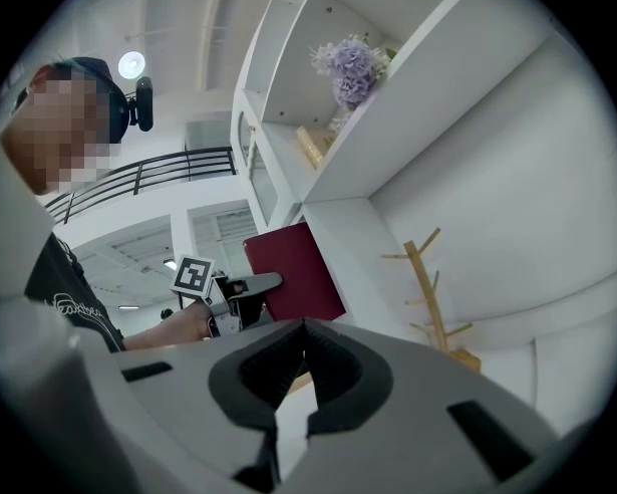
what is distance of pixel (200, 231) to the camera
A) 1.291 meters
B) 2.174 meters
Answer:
B) 2.174 meters
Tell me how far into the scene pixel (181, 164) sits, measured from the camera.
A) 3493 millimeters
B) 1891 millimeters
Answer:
B) 1891 millimeters
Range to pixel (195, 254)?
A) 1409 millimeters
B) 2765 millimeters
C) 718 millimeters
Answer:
A) 1409 millimeters
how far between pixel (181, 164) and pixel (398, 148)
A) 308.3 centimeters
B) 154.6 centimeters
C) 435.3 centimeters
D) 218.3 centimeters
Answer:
A) 308.3 centimeters
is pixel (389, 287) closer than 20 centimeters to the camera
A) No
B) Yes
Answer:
A) No
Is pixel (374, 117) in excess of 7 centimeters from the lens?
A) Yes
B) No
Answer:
A) Yes
